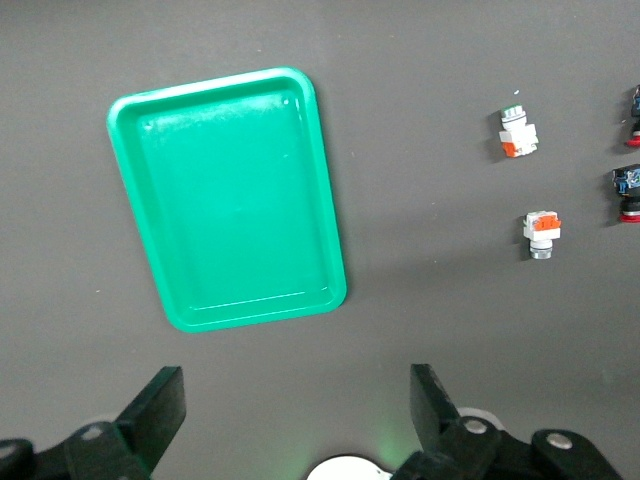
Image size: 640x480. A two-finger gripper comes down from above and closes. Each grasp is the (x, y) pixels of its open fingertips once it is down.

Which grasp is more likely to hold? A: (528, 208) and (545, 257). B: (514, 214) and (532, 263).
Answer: A

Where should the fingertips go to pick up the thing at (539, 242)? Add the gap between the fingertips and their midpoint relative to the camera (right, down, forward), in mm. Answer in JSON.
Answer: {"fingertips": [[508, 233], [567, 226]], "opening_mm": 84, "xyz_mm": [306, -20, 549]}

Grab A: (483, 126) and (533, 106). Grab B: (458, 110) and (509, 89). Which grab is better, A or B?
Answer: A

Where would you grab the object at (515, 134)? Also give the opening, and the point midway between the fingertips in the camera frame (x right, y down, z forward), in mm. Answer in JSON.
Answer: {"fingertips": [[488, 146], [538, 133]], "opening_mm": 67, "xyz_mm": [253, -139, 512]}

